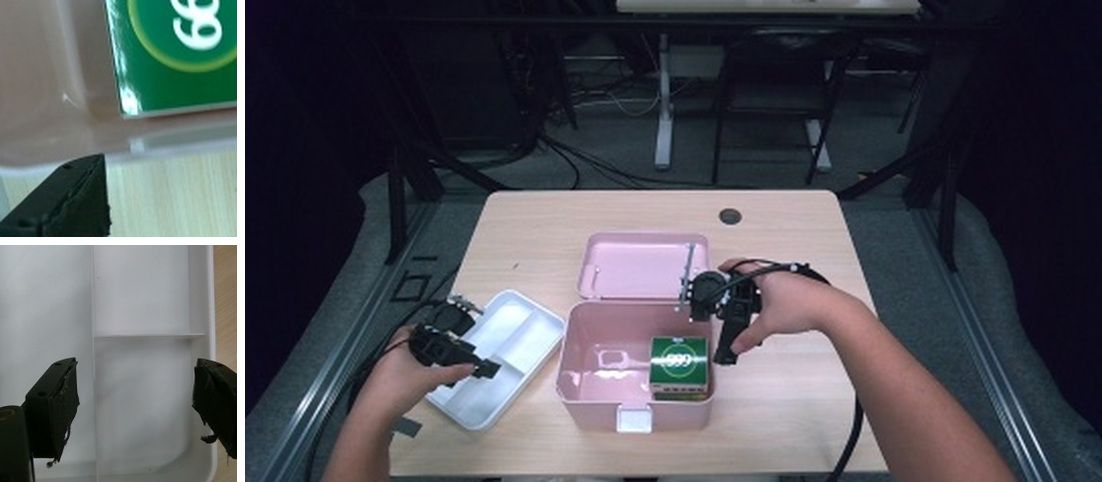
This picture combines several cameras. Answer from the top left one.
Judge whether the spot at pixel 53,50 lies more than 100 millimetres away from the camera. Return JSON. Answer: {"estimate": true}
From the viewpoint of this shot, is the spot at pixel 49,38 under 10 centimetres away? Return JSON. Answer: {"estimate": false}
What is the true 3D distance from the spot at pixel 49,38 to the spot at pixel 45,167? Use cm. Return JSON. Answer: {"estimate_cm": 13.0}
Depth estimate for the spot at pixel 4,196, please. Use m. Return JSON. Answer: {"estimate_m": 0.359}
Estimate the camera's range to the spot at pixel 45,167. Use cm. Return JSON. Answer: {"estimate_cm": 12.8}
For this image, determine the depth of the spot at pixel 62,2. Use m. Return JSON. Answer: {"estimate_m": 0.242}
